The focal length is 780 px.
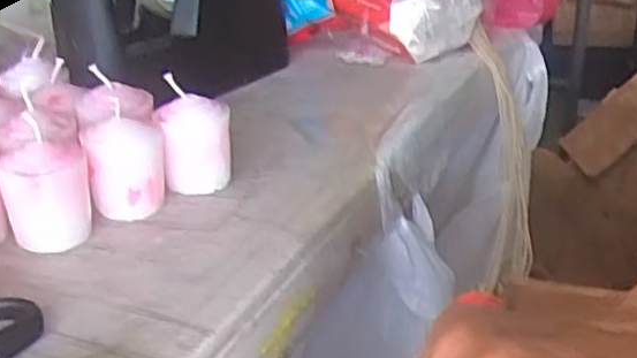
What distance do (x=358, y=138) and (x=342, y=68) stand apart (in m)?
0.144

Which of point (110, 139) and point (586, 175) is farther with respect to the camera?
point (586, 175)

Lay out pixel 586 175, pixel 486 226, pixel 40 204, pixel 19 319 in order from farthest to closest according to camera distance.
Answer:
pixel 586 175 → pixel 486 226 → pixel 40 204 → pixel 19 319

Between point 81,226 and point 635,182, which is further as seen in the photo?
point 635,182

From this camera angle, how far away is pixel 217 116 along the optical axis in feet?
1.344

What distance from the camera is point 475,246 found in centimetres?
62.4

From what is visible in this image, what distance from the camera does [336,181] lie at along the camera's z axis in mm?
419

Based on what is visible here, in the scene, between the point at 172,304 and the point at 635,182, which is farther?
the point at 635,182

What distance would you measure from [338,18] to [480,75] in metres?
0.124

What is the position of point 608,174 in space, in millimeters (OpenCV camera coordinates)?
(414, -7, 1105)

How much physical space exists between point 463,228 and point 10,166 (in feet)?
1.177

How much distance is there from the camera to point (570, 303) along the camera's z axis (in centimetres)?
63.5

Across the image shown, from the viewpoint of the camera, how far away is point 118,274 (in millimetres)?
338

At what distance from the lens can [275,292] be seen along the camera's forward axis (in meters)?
0.338

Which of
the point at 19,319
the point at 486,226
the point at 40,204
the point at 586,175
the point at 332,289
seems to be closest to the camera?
the point at 19,319

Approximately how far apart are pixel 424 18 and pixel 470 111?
3.25 inches

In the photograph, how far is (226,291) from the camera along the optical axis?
32.5 cm

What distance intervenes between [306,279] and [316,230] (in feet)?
0.084

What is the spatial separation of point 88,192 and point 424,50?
0.314 metres

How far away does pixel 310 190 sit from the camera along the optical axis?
0.405 m

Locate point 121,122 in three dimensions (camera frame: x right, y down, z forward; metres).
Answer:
(-0.094, -0.027, 0.380)

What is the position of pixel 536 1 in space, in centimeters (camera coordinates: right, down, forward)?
(19.5, -15.9, 70.1)

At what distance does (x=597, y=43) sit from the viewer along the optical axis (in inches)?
90.92
